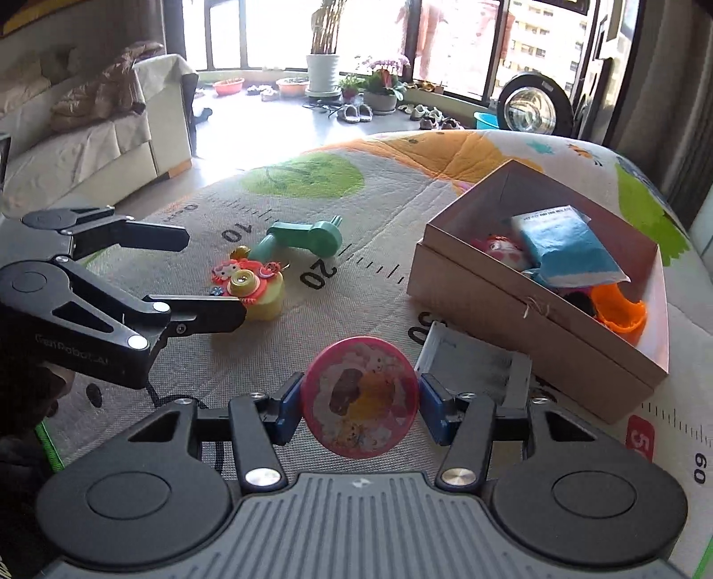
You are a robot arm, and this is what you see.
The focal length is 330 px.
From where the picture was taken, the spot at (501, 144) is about 47.0 cm away.
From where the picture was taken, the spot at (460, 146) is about 46.3 cm away.
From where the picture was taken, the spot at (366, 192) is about 37.1 cm away.
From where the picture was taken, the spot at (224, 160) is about 159.7 cm away.
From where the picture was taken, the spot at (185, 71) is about 111.8 cm away.
